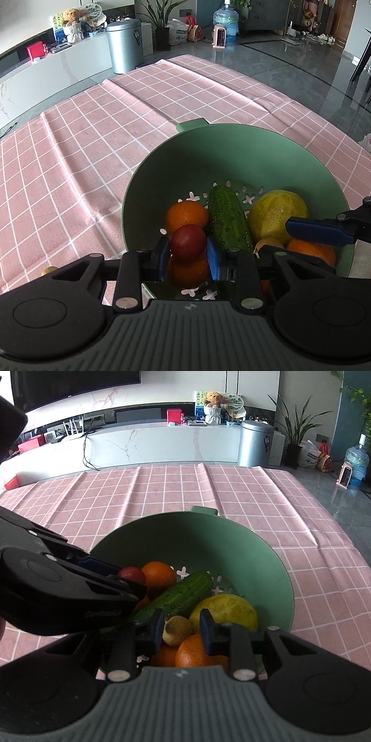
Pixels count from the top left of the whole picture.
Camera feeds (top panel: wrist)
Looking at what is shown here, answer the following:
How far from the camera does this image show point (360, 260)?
0.693 feet

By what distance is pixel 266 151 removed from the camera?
221 mm

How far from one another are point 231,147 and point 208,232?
0.316 ft

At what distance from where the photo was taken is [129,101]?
1.270 ft

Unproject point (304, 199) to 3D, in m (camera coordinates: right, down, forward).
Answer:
(0.130, 0.015, 0.206)

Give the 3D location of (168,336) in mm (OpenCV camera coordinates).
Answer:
(-5, 39, 45)

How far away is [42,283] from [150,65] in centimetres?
57.5

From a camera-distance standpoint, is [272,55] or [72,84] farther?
[272,55]

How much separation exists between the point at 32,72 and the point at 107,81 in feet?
3.903

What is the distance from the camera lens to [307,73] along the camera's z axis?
5.203ft

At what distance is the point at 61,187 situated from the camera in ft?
0.872

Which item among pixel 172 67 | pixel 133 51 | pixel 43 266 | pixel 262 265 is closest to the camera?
pixel 262 265

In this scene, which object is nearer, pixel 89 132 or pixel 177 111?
pixel 89 132

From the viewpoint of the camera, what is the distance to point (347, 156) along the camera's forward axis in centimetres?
30.6

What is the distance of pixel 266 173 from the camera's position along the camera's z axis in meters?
0.235

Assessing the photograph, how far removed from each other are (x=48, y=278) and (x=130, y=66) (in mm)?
1620

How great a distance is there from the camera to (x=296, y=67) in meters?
1.640
